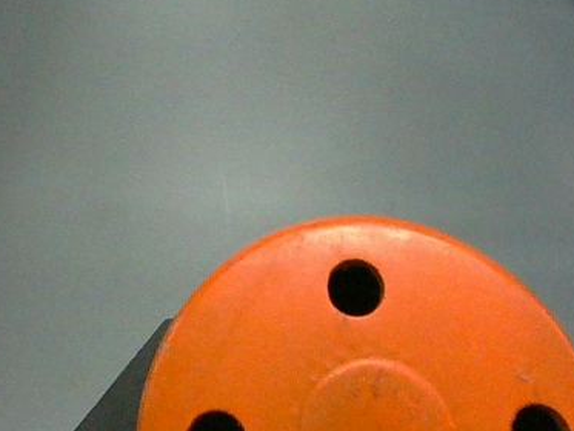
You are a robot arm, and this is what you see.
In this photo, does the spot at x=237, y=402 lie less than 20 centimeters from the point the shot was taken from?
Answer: Yes
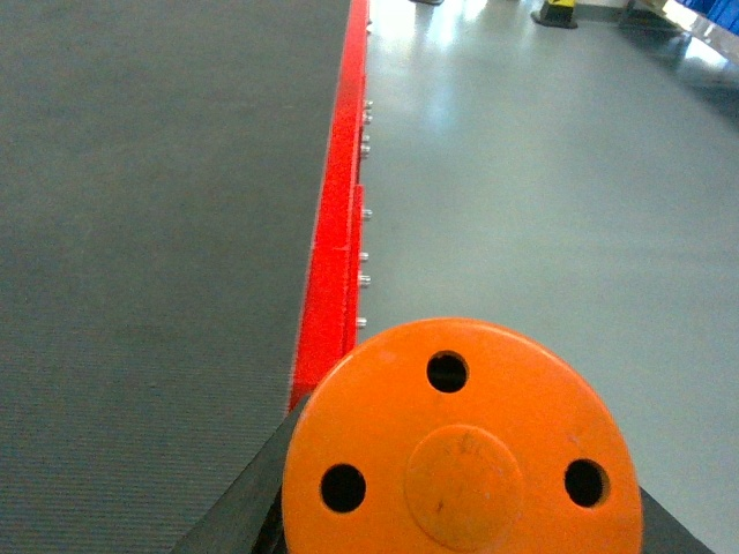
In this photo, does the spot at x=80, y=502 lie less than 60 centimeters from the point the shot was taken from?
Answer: Yes
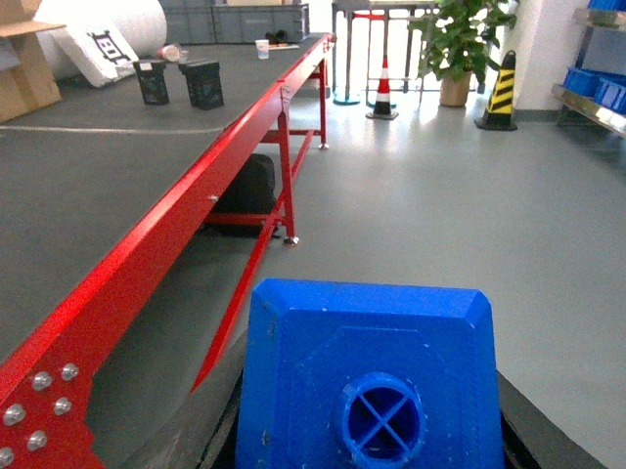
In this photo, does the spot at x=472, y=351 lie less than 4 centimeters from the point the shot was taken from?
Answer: No
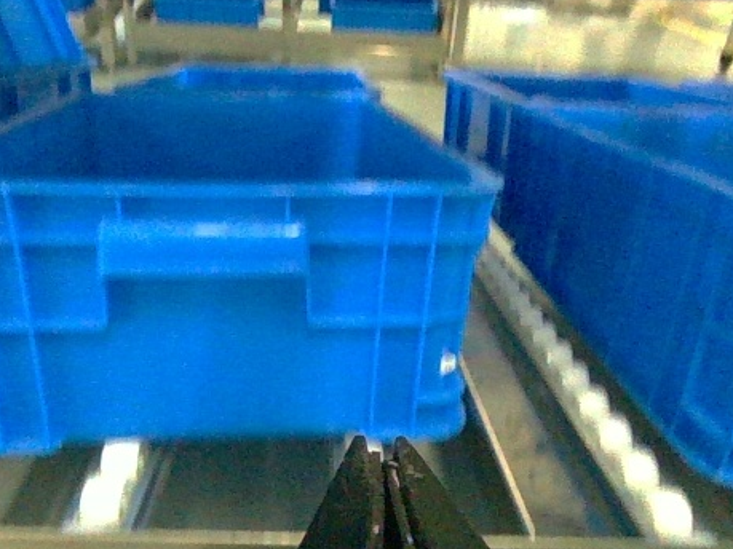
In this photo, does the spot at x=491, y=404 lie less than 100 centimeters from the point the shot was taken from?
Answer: Yes
